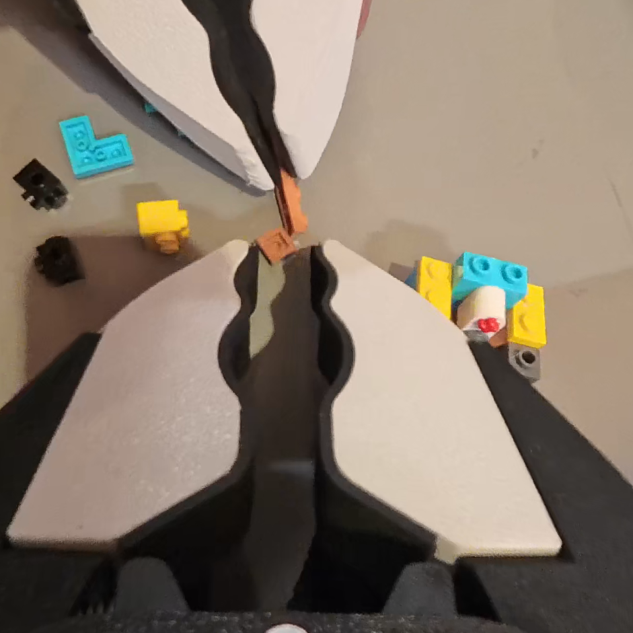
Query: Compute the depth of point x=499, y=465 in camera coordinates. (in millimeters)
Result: The depth is 77 millimeters.
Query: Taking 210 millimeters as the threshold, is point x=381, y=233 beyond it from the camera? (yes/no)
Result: No
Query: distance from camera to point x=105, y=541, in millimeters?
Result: Point x=105, y=541 sits about 64 millimeters away.
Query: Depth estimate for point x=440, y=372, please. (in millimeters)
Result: Depth: 91 millimeters.
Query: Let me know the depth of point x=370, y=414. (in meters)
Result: It's roughly 0.083 meters from the lens.
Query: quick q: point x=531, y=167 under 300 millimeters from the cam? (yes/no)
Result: Yes
